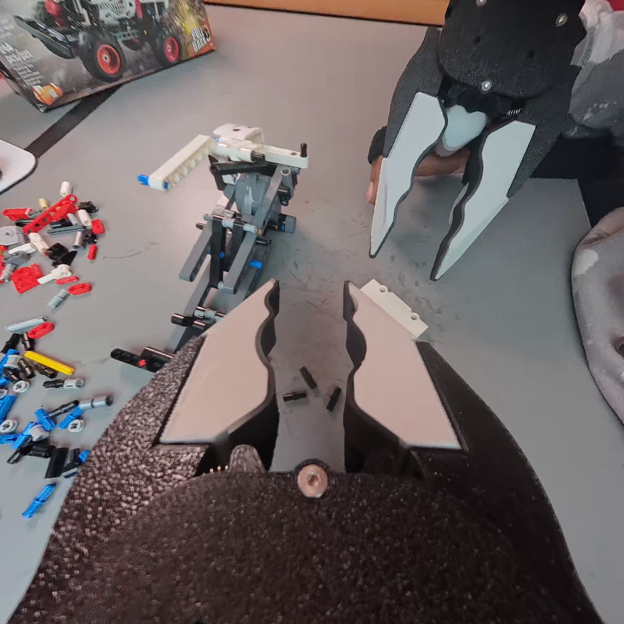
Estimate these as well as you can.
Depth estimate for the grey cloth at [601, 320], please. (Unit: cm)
18.5 cm
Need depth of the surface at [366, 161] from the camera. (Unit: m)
0.294 m
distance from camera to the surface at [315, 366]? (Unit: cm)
18.9 cm
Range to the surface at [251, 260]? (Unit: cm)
19.1 cm
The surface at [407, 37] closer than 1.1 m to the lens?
yes
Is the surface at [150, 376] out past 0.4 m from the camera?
no
